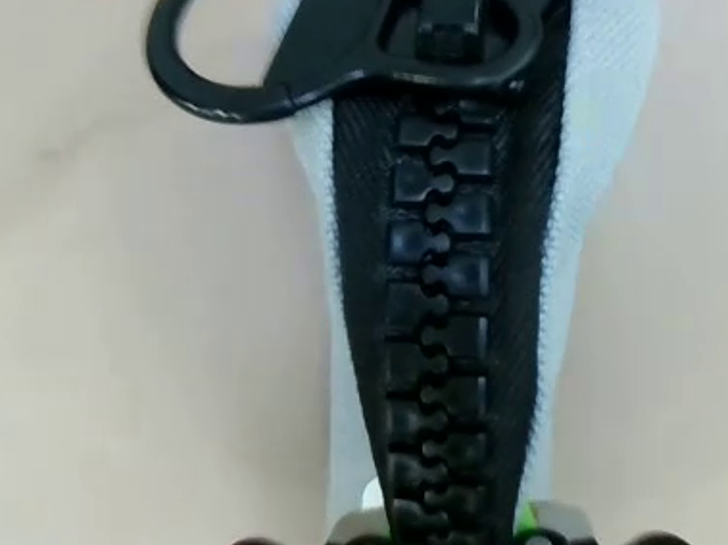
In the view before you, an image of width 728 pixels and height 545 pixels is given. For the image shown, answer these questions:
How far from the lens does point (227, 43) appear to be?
0.211m

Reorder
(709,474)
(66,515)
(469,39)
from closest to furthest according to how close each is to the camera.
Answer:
(469,39), (709,474), (66,515)

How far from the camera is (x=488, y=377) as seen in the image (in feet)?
0.296

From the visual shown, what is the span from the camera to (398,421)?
9.3 cm

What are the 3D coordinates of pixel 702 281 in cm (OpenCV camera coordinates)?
(11.5, 0.3, 21.8)

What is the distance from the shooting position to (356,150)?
91mm

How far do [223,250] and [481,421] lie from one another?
15.5cm

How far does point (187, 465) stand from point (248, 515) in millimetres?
31

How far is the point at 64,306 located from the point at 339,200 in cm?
18.5

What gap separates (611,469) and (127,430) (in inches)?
7.23

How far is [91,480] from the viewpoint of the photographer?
0.262m

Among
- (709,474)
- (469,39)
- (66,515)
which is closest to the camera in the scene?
(469,39)

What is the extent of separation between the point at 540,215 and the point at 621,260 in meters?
0.142

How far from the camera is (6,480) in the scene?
0.267 m

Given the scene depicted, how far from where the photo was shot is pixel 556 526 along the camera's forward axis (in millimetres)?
108

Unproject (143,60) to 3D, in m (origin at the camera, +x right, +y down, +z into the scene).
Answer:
(-0.074, -0.069, 0.215)

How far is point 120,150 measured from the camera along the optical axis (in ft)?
0.734

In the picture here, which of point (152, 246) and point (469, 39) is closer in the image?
point (469, 39)

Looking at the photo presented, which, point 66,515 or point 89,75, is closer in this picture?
point 89,75

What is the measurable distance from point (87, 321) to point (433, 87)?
196 mm

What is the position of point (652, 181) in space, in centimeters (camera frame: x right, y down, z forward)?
(9.3, -3.0, 21.1)

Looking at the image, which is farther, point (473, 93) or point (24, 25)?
point (24, 25)

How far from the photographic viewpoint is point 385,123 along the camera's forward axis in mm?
90
